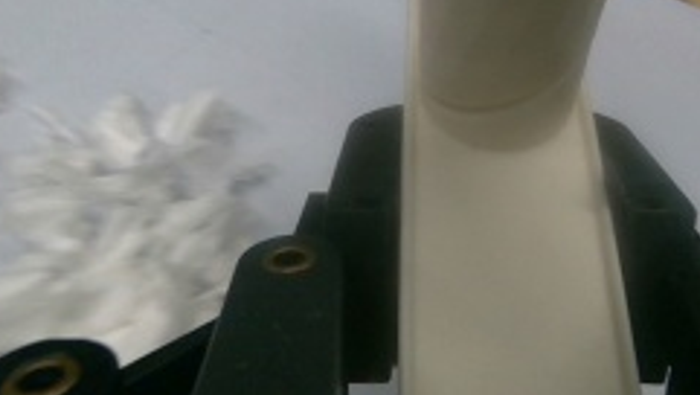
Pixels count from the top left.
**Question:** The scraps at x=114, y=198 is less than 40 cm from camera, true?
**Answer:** yep

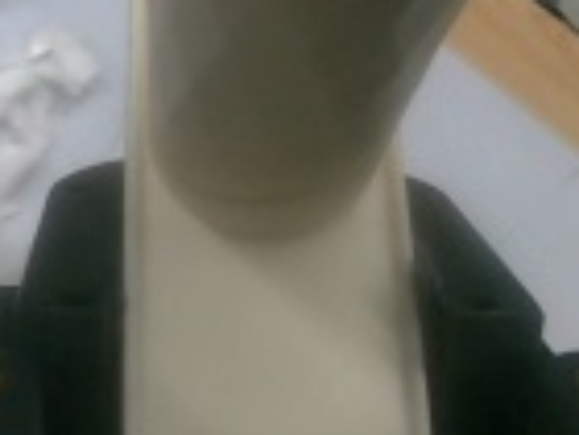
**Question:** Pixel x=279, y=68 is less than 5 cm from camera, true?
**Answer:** nope

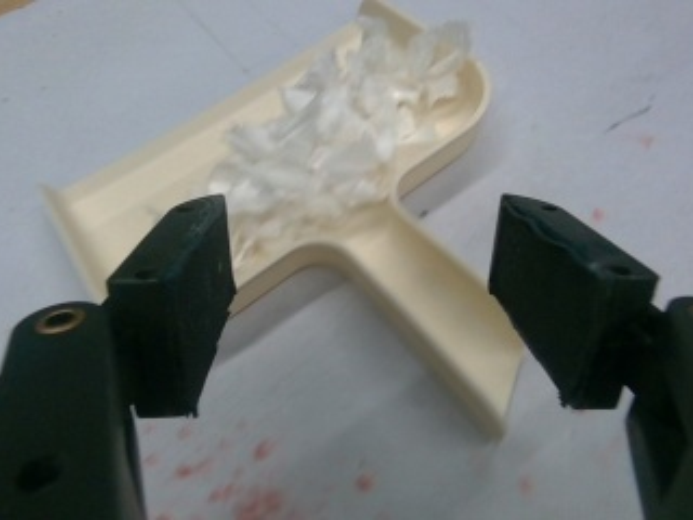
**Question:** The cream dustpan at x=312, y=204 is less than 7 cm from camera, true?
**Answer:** nope

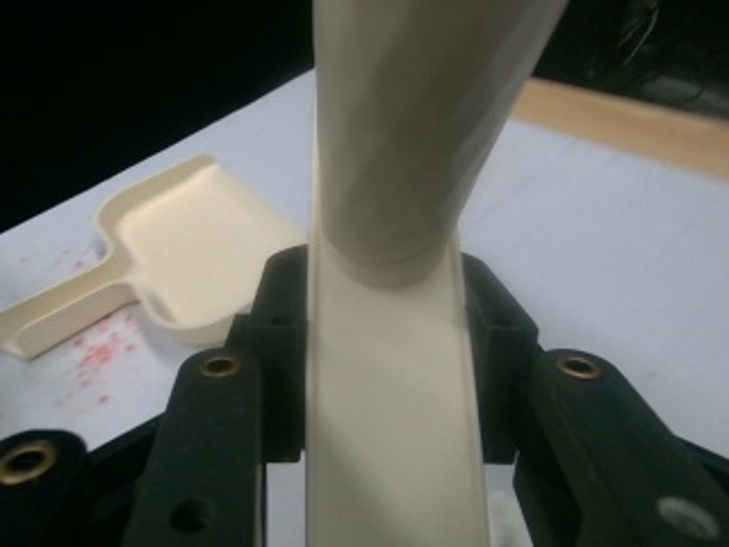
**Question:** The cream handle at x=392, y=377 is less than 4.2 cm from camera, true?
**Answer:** nope

